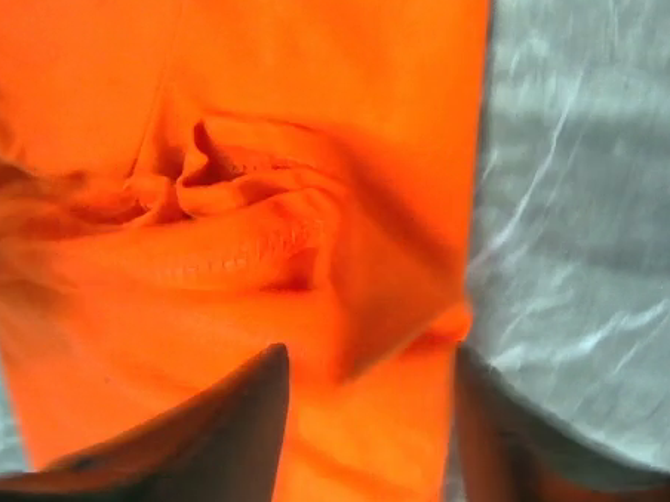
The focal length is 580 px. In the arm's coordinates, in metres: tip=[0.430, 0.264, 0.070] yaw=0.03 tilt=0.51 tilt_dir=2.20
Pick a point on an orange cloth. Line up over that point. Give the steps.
Orange cloth: pixel (205, 136)
Where the gripper would land: (399, 310)
Offset right in the picture ~ -0.061 m
Offset up in the picture ~ 0.047 m
Picture right, in the arm's axes = (cos(yaw), sin(yaw)) = (cos(0.03), sin(0.03)) = (1.000, 0.030)
Picture up, in the arm's axes = (-sin(yaw), cos(yaw)) = (-0.030, 1.000)
Move = offset right * picture right + offset up * picture up = -0.061 * (1.000, 0.030) + 0.047 * (-0.030, 1.000) = (-0.062, 0.045) m
Goal = tip + move = (0.430, 0.264) + (-0.062, 0.045) = (0.368, 0.309) m
Distance to move = sqrt((-0.062)**2 + 0.045**2) = 0.077 m
Lined up to begin with (within 0.02 m)? 0.077 >= 0.02, so no
